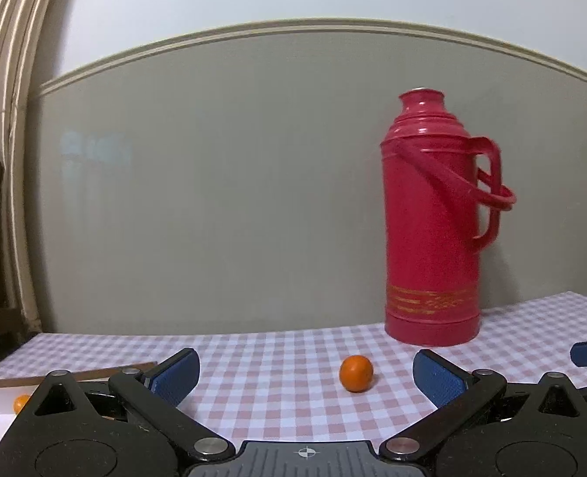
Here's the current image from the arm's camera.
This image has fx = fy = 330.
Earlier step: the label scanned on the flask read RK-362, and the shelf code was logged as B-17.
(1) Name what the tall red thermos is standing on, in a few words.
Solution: A checked tablecloth.
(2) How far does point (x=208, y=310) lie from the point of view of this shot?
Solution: Roughly 21.7 inches.
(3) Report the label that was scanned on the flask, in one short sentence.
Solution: The label scanned on the flask was RK-362.
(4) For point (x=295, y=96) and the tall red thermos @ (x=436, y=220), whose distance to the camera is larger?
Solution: Point (x=295, y=96).
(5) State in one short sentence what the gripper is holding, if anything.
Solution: The gripper is not holding anything.
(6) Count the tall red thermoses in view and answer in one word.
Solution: One
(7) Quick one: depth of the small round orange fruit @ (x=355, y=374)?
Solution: Roughly 12.0 inches.
